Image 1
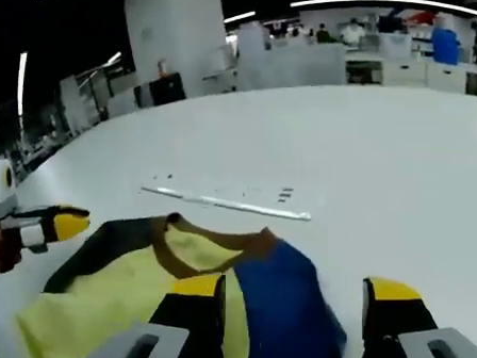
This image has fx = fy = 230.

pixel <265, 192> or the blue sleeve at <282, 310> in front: blue sleeve at <282, 310>
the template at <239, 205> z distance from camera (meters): 0.256
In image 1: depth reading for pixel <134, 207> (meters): 0.318
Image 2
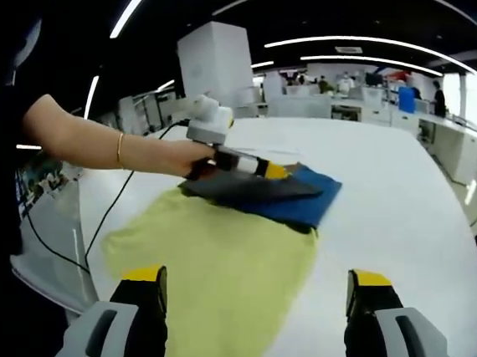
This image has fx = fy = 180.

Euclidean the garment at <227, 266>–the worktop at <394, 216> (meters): 0.270
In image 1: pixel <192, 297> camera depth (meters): 0.086
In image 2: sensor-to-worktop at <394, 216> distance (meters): 0.198
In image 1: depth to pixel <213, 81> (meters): 2.729
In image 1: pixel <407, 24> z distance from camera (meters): 3.451
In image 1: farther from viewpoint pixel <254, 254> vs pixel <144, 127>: pixel <144, 127>
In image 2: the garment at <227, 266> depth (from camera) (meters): 0.203
